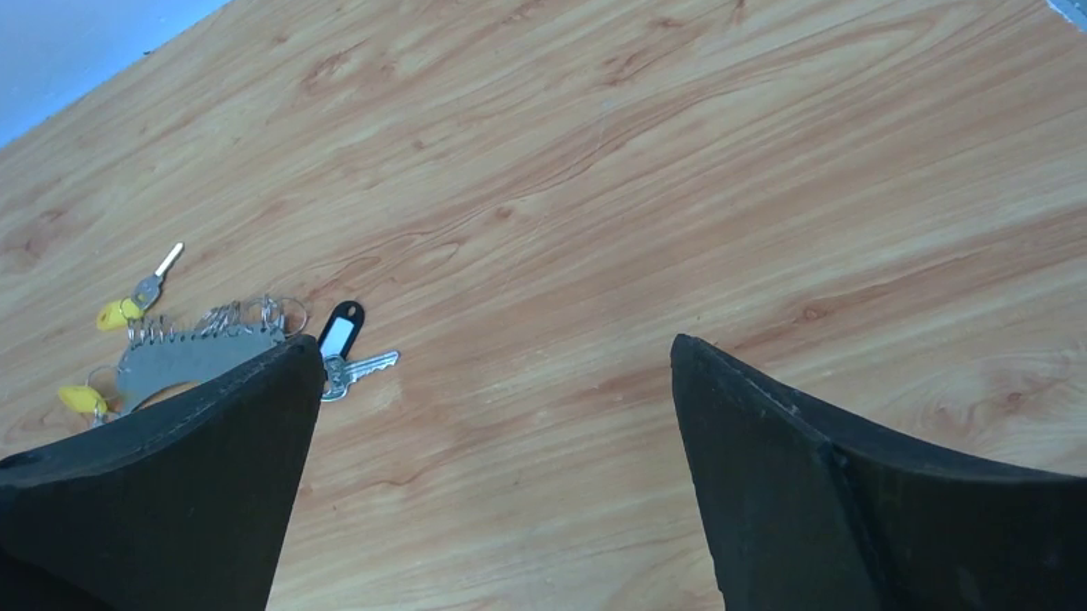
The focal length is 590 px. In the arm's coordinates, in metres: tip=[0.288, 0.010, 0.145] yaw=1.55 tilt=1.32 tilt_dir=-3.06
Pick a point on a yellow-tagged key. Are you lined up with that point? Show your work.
Yellow-tagged key: pixel (119, 311)
Where the gripper would land if lowered vertically: (604, 433)
Gap right in the image: about -0.346 m
Gap up in the image: about 0.109 m
Image right, in the arm's axes = (cos(yaw), sin(yaw)) = (cos(1.55), sin(1.55)) = (0.021, 1.000)
Image up, in the arm's axes = (-sin(yaw), cos(yaw)) = (-1.000, 0.021)
Move = gap right * image right + gap up * image up = -0.346 * (0.021, 1.000) + 0.109 * (-1.000, 0.021) = (-0.116, -0.344) m
Goal = tip + move = (0.288, 0.010) + (-0.116, -0.344) = (0.172, -0.334) m
Distance to move = sqrt((-0.116)^2 + (-0.344)^2) = 0.363 m
Lined up (within 0.02 m)? 0.363 >= 0.02, so no
